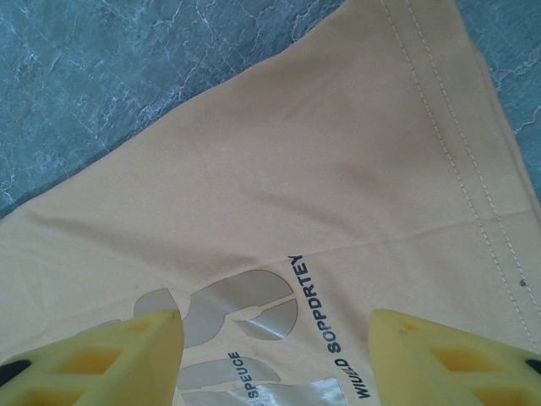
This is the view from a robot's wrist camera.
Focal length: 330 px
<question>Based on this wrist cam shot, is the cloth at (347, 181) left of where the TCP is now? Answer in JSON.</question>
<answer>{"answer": false}</answer>
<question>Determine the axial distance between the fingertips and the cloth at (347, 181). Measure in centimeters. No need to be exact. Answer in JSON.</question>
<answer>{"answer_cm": 6}</answer>
